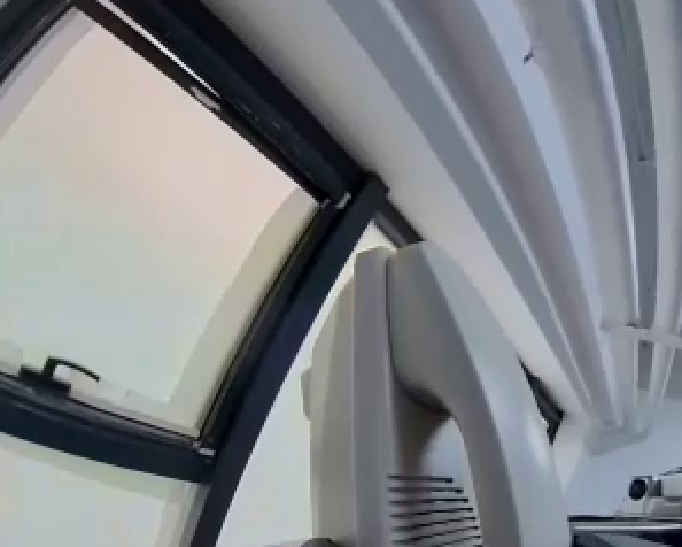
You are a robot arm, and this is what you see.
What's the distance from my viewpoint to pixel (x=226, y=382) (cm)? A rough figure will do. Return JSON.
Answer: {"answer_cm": 87}
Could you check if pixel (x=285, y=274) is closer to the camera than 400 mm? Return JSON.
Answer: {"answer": false}
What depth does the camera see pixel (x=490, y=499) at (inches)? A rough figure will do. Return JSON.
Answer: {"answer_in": 2}
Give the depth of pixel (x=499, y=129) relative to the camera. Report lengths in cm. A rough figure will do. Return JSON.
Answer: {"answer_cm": 91}
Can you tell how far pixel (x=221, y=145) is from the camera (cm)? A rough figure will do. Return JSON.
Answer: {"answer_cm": 87}
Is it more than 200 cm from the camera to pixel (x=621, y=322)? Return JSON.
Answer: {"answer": false}
